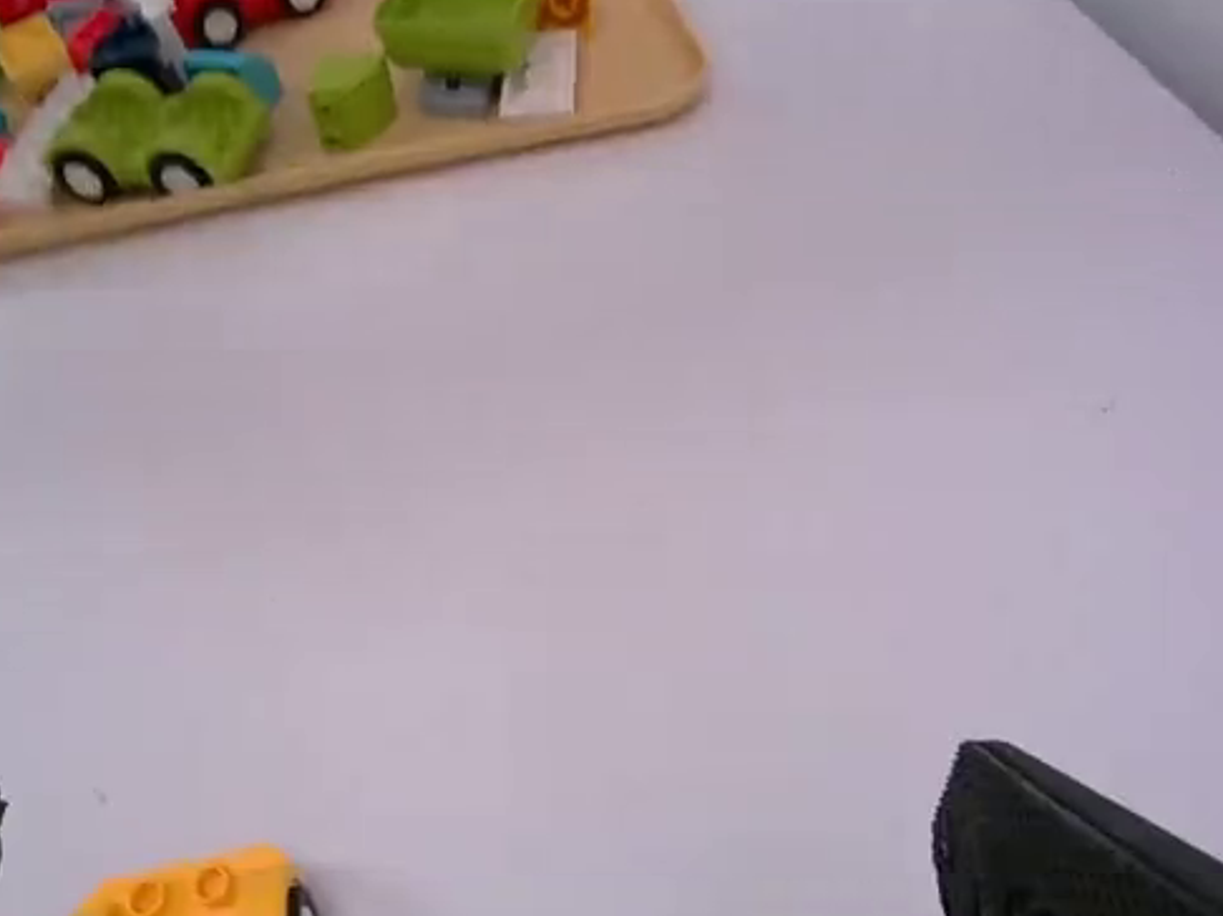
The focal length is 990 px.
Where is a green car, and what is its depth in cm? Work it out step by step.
Position in the image: (132, 139)
Endpoints: (54, 137), (265, 137)
Size in pixels = 265 − 54 = 211 px
Actual size ≈ 9.2 cm
Depth = focal length × actual size / size in pixels = 990 × 9.2 / 211 = 43.2 cm
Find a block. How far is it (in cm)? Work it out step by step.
Position in the image: (351, 89)
Endpoints: (350, 57), (356, 148)
Size in pixels = √((356 − 350)² + (148 − 57)²) = 91 px
Actual size ≈ 3.8 cm
Depth = focal length × actual size / size in pixels = 990 × 3.8 / 91 = 41.3 cm
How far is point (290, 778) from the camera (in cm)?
27.5
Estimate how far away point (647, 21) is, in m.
0.482
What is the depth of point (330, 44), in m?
0.508
